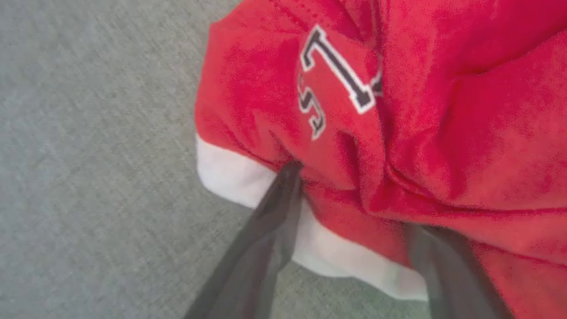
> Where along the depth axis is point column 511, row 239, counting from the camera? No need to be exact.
around 7 centimetres
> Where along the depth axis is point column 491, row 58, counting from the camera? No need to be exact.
around 7 centimetres
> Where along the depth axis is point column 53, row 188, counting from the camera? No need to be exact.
around 12 centimetres
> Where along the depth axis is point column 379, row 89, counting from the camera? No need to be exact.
around 7 centimetres
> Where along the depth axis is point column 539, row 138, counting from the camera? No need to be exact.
around 6 centimetres
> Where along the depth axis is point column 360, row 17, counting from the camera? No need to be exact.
around 9 centimetres
